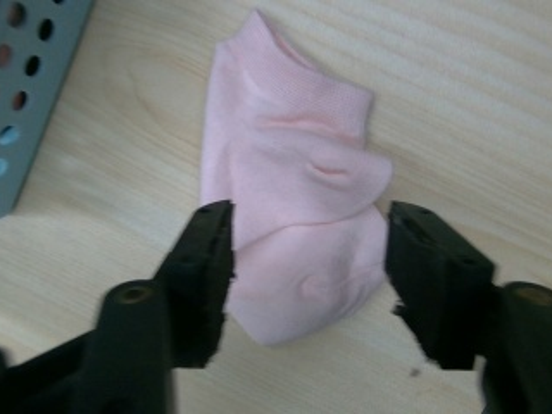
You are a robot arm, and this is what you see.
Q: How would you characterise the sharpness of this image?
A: Somewhat soft and blurry
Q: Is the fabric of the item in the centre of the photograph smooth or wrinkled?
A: Wrinkled
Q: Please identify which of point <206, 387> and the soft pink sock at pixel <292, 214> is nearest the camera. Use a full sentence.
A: Depth-wise, of point <206, 387> and the soft pink sock at pixel <292, 214>, the nearer is the soft pink sock at pixel <292, 214>.
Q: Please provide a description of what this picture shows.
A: A pale pink sock lies on a light wood-grain surface between two black gripper fingers, with part of a grey perforated object visible in the upper left corner.
